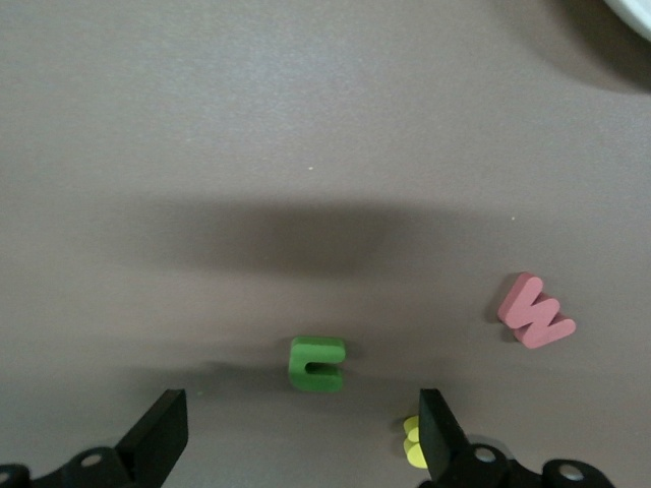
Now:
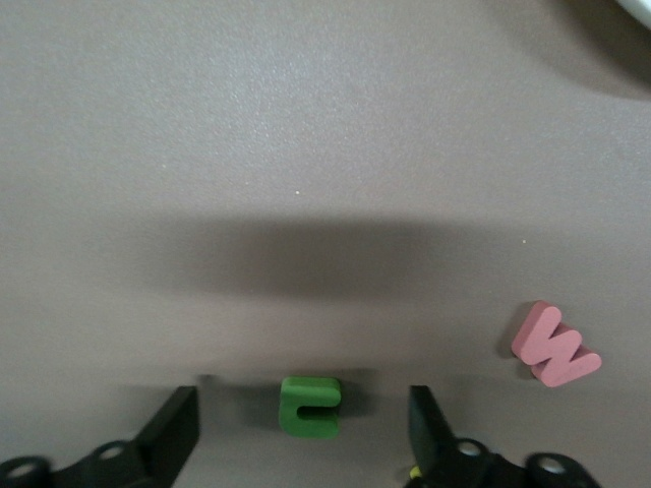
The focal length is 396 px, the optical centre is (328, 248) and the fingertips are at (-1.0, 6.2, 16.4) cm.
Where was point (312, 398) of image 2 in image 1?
[319, 356]
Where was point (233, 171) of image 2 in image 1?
[252, 146]
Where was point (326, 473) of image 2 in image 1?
[328, 423]
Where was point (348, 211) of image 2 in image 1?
[356, 187]
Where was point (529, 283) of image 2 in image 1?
[516, 256]
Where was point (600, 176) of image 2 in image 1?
[583, 161]
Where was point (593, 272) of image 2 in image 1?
[572, 248]
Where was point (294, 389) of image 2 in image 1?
[303, 348]
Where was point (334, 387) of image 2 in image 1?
[339, 346]
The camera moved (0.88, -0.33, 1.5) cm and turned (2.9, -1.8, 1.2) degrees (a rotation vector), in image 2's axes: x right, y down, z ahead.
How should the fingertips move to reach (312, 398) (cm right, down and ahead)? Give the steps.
Match in image 1: (319, 356)
Lens distortion: small
With the camera's turn undone = (319, 356) rotated by (-2.9, 1.8, -1.2) degrees = (334, 378)
Shift in x = 334 - 312 = 22 px
Pixels from centre = 334 - 328 = 6 px
Depth = (focal length × move right - pixels from centre × move ahead) / shift = (396 × 0.88 - 6 × 1.5) / 22 = (348.48 - 9) / 22 = 339.48 / 22 = 15.4 cm
Right of the camera = (x - centre x) × depth / focal length = (312 - 328) × 15.4 / 396 = -0.6 cm
Down from the camera = (y - centre y) × depth / focal length = (398 - 248) × 15.4 / 396 = 5.8 cm
From the fingertips = (right, down, depth) - fingertips = (-0.6, 5.8, 15.4) - (-1.0, 6.2, 16.4) = (0.4, -0.4, -1.0) cm
Is that point where the fingertips would close? yes
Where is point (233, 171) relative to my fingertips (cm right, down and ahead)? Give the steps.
Match in image 1: (252, 146)
Lens distortion: small
With the camera's turn undone = (252, 146) rotated by (-2.9, 1.8, -1.2) degrees = (264, 169)
Shift in x = 264 - 233 = 31 px
Pixels from centre = 264 - 328 = -64 px
Depth = (focal length × move right - pixels from centre × move ahead) / shift = (396 × 0.88 - (-64) × 1.5) / 31 = (348.48 - (-96)) / 31 = 444.48 / 31 = 14.3 cm
Right of the camera = (x - centre x) × depth / focal length = (233 - 328) × 14.3 / 396 = -3.4 cm
Down from the camera = (y - centre y) × depth / focal length = (171 - 248) × 14.3 / 396 = -2.8 cm
From the fingertips = (right, down, depth) - fingertips = (-3.4, -2.8, 14.3) - (-1.0, 6.2, 16.4) = (-2.4, -9.0, -2.1) cm
Is that point where the fingertips would close? no
